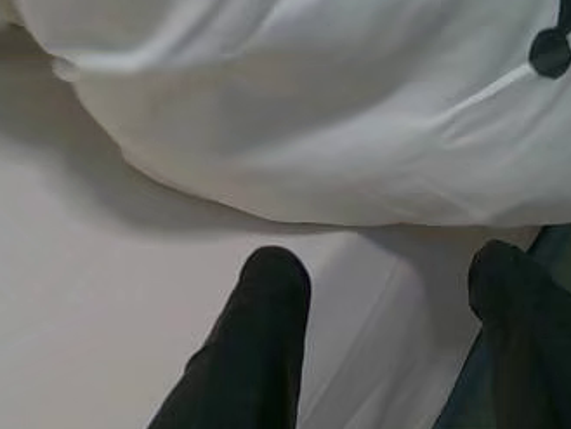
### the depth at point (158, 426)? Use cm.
Approximately 7.3 centimetres.

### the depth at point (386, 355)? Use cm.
Approximately 31.0 centimetres.

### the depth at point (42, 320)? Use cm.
Approximately 25.9 centimetres.

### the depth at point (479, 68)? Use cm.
Approximately 24.0 centimetres.

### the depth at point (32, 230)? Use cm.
Approximately 28.4 centimetres.

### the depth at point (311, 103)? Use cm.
Approximately 23.6 centimetres.

